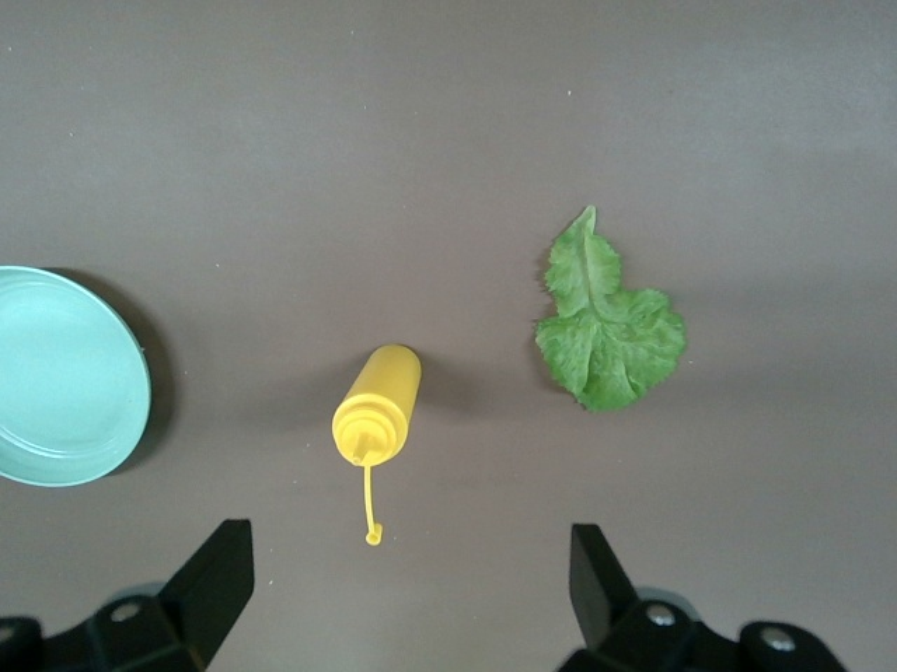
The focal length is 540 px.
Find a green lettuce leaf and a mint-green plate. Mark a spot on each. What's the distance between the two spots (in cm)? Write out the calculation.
Green lettuce leaf: at (614, 339), depth ≈ 45.7 cm
Mint-green plate: at (73, 364), depth ≈ 47.6 cm
Gap across the image ≈ 47.3 cm
Depth gap = 47.6 − 45.7 = 1.9 cm
Distance = √(gap across the image² + depth gap²) = √(47.3² + 1.9²) = 47.3 cm
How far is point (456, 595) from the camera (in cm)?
53.6
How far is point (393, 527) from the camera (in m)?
0.518
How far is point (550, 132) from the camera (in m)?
0.426
